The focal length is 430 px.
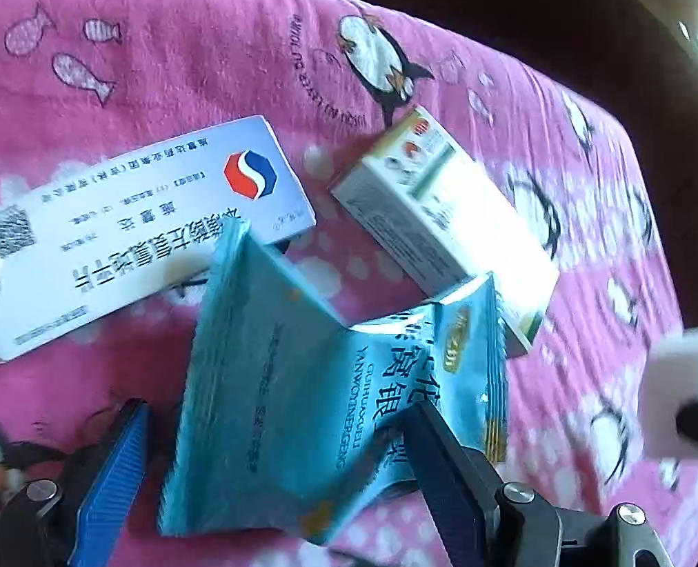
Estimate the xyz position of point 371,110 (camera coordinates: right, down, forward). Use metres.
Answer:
(0.012, -0.077, 0.180)

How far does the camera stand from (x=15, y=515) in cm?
5.1

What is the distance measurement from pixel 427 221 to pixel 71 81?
0.137 meters

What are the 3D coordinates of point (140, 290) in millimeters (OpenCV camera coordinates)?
(-57, 2, 108)

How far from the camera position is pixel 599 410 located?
21.6 cm

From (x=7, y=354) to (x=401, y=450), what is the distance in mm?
110

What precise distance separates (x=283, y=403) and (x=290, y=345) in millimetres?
14

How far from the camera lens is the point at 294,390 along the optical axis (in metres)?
0.096

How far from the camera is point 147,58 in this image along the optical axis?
125mm

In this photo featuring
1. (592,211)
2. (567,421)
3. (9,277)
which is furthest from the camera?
(592,211)

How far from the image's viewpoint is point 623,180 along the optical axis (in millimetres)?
323

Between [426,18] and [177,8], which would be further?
[426,18]

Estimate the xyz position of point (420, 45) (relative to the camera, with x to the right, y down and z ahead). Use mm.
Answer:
(40, -118, 188)

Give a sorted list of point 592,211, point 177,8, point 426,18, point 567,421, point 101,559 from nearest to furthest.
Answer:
1. point 101,559
2. point 177,8
3. point 567,421
4. point 592,211
5. point 426,18

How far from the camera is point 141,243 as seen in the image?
4.36 inches

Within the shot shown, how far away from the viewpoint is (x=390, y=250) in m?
0.171

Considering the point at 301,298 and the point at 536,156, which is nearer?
the point at 301,298

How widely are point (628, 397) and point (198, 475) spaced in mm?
274

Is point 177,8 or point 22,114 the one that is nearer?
point 22,114

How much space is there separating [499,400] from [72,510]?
130 millimetres

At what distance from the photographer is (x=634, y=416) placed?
23.5cm

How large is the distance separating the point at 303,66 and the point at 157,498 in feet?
0.539

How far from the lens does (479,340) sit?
0.134m
